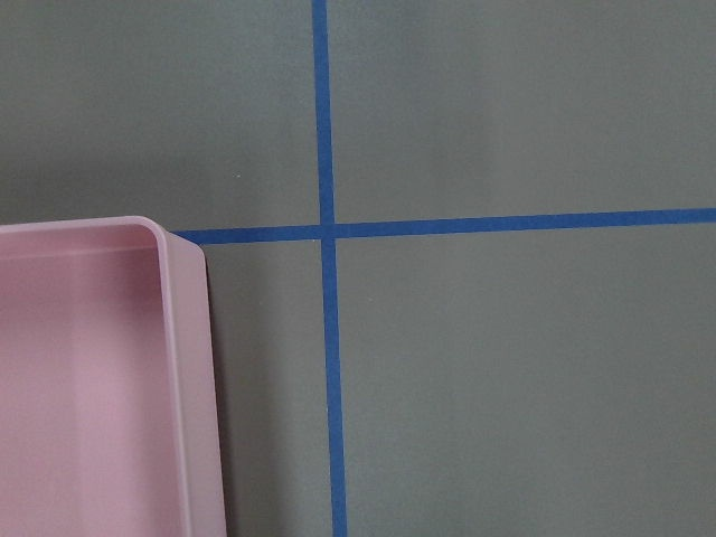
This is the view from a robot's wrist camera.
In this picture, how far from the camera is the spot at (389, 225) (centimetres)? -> Roughly 36.5 centimetres.
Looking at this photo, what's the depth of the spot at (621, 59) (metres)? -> The depth is 0.366 metres.
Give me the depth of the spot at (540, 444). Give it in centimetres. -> Estimated at 36.9 centimetres.
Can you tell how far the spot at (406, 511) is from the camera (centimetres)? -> Roughly 36.8 centimetres from the viewpoint.
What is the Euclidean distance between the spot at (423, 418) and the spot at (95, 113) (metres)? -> It comes to 0.314 metres.
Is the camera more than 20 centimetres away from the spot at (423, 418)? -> Yes.
